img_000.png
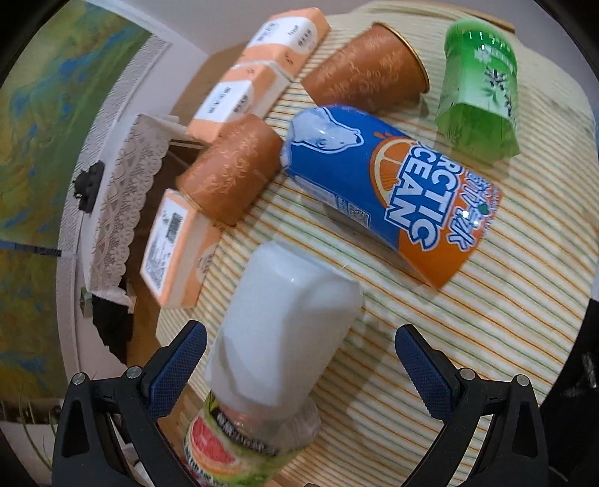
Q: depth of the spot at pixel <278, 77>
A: 7.7 inches
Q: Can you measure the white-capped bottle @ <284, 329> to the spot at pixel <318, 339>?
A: 0.7 inches
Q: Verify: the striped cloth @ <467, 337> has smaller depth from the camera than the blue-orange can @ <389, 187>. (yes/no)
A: No
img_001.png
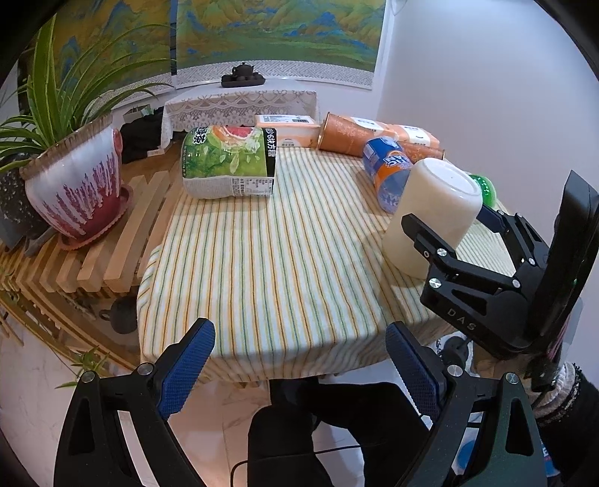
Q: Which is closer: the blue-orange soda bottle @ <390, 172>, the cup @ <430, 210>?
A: The cup
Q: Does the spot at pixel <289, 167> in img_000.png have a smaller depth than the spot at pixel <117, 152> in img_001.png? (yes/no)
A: Yes
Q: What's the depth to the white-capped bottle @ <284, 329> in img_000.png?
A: 4.1 inches
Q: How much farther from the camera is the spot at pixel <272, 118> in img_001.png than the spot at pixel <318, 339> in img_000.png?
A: 10.3 inches
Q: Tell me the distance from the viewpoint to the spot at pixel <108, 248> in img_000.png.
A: 25.6 inches
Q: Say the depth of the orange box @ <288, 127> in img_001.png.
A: 13.9 inches
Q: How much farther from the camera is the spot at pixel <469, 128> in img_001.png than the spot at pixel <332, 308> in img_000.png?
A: 26.5 inches
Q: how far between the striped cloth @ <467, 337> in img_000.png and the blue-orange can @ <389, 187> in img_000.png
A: 4.4 inches
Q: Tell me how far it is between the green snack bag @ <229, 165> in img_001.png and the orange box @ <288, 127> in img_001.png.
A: 8.0 inches
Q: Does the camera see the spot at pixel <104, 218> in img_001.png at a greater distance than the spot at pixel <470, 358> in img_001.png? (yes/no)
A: No
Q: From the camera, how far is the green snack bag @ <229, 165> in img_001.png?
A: 8.1 inches
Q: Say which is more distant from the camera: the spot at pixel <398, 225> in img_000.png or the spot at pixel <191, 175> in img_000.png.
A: The spot at pixel <191, 175> in img_000.png
